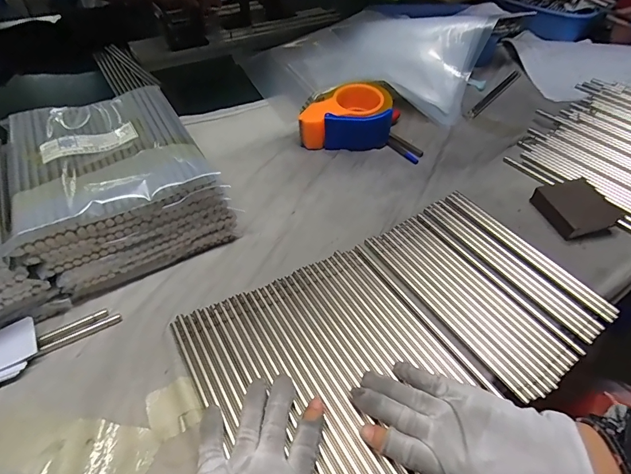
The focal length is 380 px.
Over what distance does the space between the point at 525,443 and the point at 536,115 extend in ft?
1.808

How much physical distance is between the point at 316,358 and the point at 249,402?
0.237 ft

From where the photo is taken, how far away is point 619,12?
841mm

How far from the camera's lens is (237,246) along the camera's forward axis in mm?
461

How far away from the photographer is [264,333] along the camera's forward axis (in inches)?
14.91

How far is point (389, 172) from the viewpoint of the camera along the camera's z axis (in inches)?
22.00

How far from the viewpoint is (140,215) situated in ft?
1.237

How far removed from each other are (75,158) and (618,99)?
0.805 metres

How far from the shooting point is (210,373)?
0.350 meters

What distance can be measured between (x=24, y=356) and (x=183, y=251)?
172 millimetres

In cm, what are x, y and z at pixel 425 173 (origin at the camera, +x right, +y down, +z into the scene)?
(16.1, -9.3, 55.6)

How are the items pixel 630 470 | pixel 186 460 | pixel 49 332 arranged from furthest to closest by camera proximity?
pixel 49 332, pixel 186 460, pixel 630 470

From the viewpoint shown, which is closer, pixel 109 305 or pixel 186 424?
pixel 186 424

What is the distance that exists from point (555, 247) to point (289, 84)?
49.5 centimetres

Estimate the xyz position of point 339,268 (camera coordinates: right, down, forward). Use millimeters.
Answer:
(28, 35, 435)

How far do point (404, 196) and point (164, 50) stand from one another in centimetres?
59.7

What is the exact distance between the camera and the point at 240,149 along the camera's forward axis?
590mm

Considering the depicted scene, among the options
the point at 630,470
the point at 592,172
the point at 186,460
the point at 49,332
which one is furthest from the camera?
the point at 592,172

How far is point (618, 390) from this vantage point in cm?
59.2

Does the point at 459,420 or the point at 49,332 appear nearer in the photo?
the point at 459,420

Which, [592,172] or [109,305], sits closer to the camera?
[109,305]

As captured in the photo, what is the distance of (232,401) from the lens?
333mm

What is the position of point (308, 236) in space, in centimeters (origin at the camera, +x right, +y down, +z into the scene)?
(-0.8, -0.1, 47.7)
